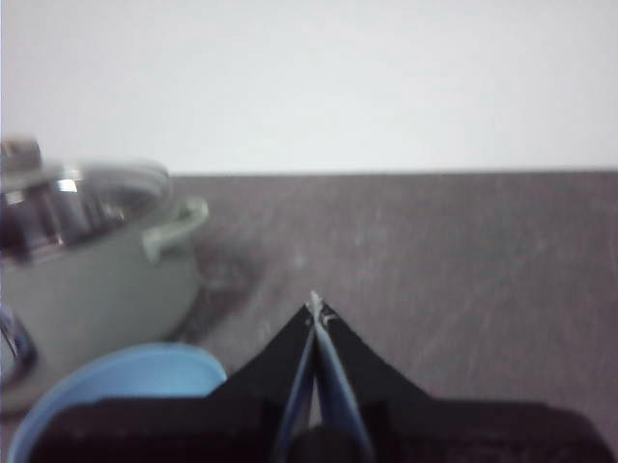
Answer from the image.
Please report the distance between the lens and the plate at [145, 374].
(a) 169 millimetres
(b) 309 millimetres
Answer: (b) 309 millimetres
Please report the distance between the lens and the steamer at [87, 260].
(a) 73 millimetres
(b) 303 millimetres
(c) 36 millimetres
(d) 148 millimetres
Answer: (b) 303 millimetres
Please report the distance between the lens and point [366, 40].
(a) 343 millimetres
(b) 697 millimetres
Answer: (b) 697 millimetres
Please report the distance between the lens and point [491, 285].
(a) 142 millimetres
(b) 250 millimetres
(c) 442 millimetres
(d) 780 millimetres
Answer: (c) 442 millimetres
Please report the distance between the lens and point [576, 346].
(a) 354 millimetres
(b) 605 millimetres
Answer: (a) 354 millimetres
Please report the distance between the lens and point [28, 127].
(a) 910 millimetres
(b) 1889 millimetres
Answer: (a) 910 millimetres
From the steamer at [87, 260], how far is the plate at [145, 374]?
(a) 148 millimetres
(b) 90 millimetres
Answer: (b) 90 millimetres
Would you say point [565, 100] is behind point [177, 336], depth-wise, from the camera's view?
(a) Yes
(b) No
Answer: (a) Yes
